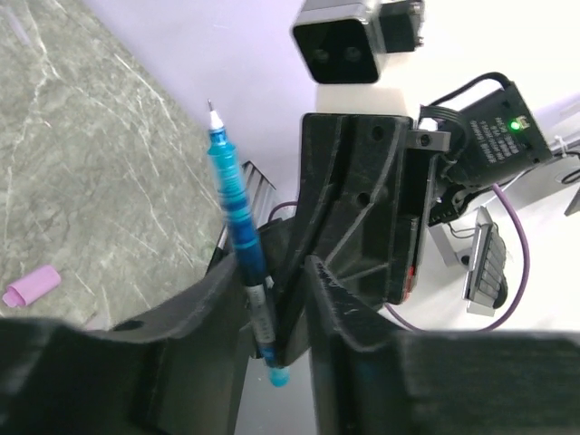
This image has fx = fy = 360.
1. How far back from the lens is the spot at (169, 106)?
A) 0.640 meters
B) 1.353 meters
A)
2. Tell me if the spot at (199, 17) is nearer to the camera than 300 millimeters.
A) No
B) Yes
A)
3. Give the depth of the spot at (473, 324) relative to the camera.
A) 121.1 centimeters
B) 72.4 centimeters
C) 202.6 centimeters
A)
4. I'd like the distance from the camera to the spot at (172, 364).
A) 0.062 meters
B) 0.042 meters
A)
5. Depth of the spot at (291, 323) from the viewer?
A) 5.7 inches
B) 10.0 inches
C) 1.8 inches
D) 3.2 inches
A)
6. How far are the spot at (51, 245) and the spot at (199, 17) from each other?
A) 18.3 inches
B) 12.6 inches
A)
